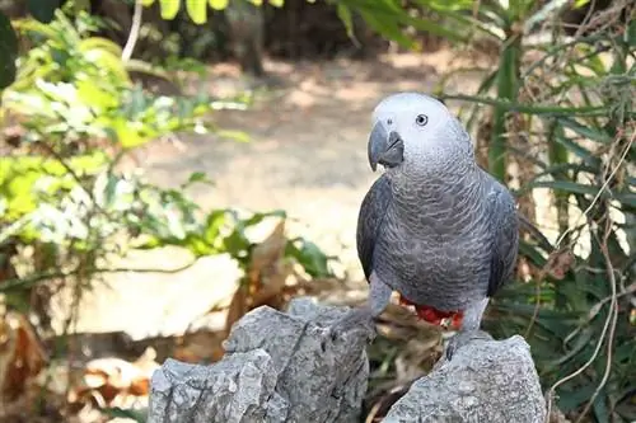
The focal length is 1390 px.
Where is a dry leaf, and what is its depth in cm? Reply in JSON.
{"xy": [262, 277], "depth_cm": 205.6}
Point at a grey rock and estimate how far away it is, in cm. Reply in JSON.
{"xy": [477, 385], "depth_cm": 119.2}
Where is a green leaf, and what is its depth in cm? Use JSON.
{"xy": [532, 108], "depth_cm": 155.0}
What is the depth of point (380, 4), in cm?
202.9
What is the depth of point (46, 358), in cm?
218.0
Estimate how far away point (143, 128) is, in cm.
191.9
